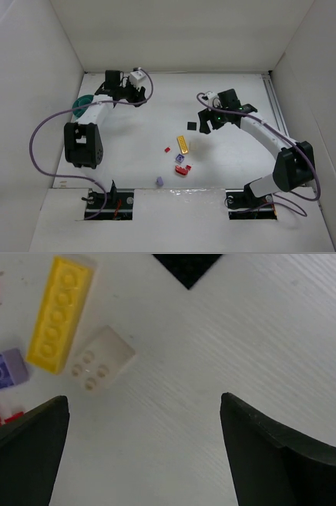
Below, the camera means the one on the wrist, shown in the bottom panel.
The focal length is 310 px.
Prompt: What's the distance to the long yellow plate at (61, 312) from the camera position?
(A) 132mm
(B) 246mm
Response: B

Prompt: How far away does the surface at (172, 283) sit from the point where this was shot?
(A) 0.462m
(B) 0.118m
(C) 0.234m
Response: C

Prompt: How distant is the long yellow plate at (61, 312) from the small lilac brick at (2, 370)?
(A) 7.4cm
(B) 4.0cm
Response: A

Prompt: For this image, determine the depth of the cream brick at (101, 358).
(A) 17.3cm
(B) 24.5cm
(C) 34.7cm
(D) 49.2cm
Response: B

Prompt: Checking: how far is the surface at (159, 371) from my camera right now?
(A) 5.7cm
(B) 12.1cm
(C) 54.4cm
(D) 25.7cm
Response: D

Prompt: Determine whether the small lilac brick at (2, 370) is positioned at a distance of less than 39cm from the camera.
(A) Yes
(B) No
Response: A

